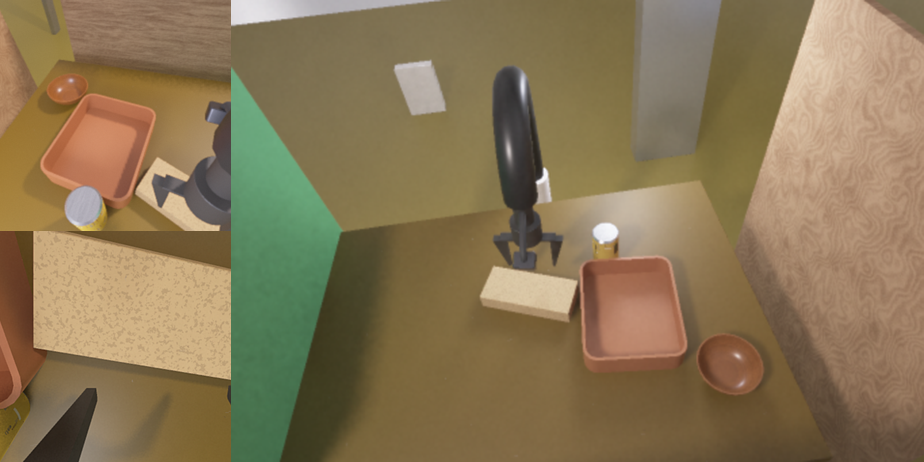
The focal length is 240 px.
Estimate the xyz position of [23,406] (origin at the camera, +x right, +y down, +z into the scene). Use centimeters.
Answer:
(-9.9, 6.6, 27.7)

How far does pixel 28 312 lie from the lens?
8.99 inches

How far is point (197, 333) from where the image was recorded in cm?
19.8

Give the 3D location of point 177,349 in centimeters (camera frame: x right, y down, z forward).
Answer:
(5.6, 0.3, 20.6)

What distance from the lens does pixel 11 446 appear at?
32.8 cm

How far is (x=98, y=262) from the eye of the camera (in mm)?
182

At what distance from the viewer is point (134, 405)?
0.937 ft

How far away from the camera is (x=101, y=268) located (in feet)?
0.603

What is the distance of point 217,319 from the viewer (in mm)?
191

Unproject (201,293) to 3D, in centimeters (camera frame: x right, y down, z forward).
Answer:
(6.9, -4.3, 18.4)

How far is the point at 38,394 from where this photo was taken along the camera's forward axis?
0.289 m

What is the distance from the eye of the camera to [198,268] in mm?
176
